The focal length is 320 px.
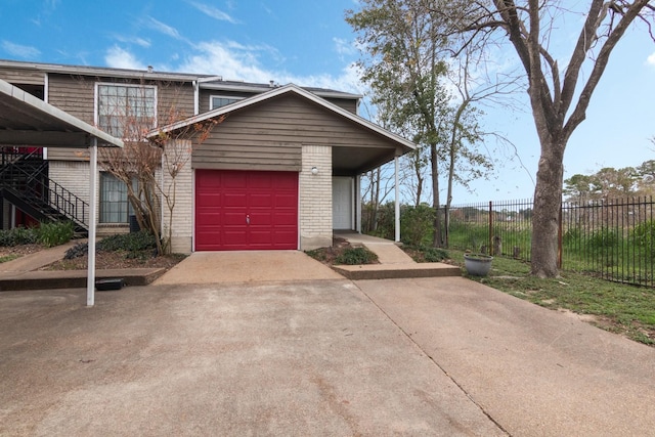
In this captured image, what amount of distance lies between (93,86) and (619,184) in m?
27.5

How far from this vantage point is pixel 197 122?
8.39 metres

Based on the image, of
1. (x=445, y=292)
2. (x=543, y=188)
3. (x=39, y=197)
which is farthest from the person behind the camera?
(x=39, y=197)

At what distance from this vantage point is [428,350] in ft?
10.8

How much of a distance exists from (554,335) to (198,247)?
825 cm

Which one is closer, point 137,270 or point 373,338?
point 373,338

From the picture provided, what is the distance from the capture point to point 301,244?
370 inches

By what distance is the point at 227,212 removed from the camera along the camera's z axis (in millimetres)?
9141

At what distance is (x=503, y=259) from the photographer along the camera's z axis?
9398 millimetres

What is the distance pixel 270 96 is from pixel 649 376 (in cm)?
900

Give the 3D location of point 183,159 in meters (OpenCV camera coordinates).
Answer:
(-3.92, -1.62, 8.66)

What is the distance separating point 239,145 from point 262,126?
86cm

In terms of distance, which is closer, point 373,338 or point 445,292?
point 373,338

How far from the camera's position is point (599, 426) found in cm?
211

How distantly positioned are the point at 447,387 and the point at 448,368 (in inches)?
12.7

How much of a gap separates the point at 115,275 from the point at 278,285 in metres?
3.01

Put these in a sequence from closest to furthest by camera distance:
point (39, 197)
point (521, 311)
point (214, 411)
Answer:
1. point (214, 411)
2. point (521, 311)
3. point (39, 197)

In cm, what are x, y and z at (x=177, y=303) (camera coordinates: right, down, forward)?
(-227, 128, 480)

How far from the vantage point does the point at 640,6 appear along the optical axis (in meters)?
5.90

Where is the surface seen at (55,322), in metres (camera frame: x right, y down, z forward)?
(-3.41, 1.31, 3.98)

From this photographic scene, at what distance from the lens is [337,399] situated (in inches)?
94.7

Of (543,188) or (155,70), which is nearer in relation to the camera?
(543,188)

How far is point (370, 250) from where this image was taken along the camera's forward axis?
8.27 m
